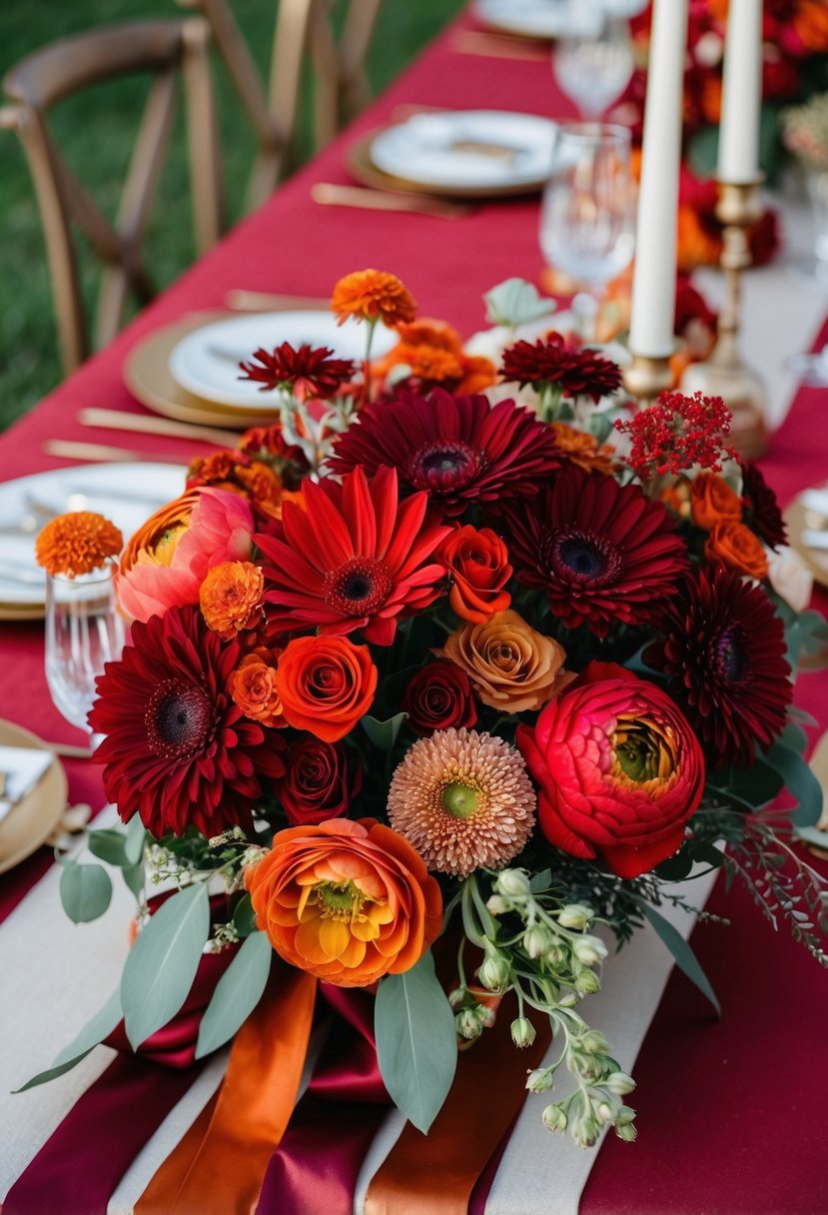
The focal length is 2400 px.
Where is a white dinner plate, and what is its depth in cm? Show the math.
Location: (253, 332)
Edges: (170, 371), (389, 330)
Apparent span = √((389 − 170)² + (371 − 330)²) = 223 px
Physical span ≈ 19.4 cm
Depth = focal length × physical span ÷ apparent span = 2400 × 19.4 ÷ 223 = 208.8 cm
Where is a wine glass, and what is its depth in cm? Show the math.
Location: (589, 208)
Edges: (586, 337), (591, 123)
Apparent span = √((591 − 586)² + (337 − 123)²) = 214 px
Physical span ≈ 18.6 cm
Depth = focal length × physical span ÷ apparent span = 2400 × 18.6 ÷ 214 = 208.6 cm
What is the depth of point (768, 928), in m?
1.472
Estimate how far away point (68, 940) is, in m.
1.467
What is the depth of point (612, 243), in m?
2.115
